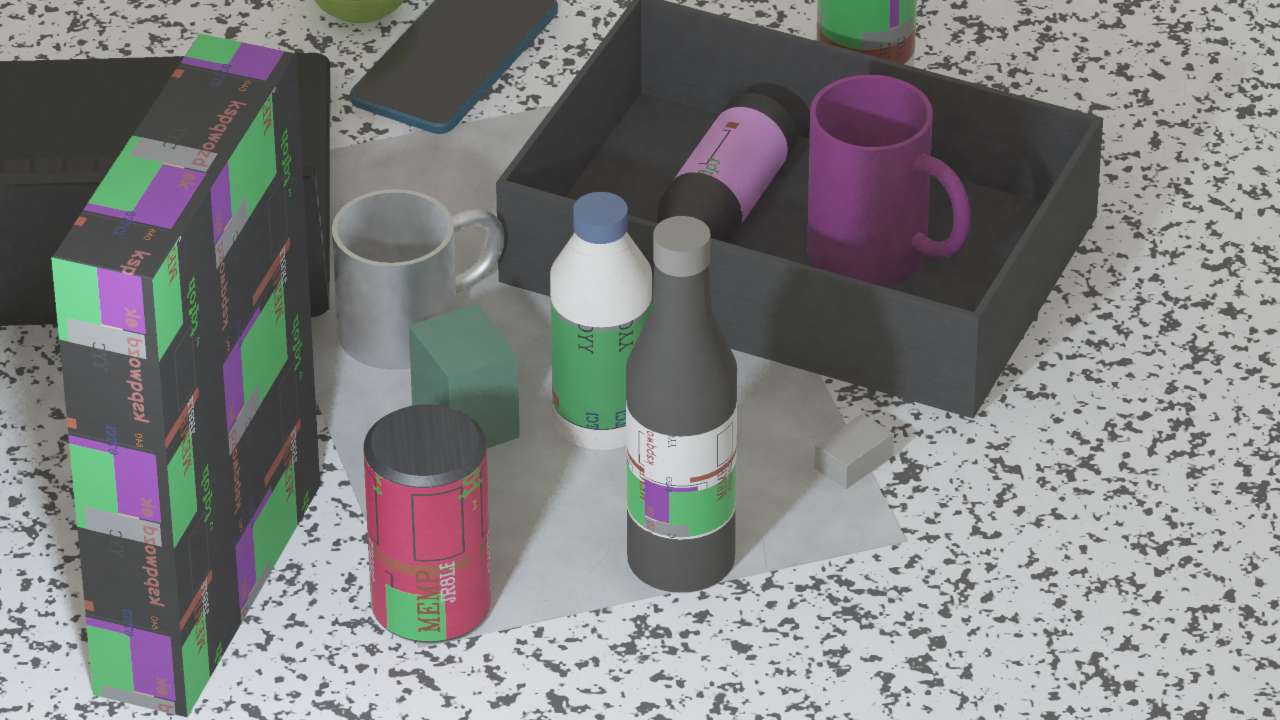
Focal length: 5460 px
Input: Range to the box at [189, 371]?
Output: The depth is 2.82 m.
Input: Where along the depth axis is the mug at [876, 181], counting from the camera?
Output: 3.15 m from the camera.
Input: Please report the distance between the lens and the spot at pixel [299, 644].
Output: Roughly 2.98 m from the viewpoint.
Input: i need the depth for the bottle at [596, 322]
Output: I'd say 3.04 m.
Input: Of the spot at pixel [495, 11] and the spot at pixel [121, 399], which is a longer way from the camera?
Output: The spot at pixel [495, 11], by depth.
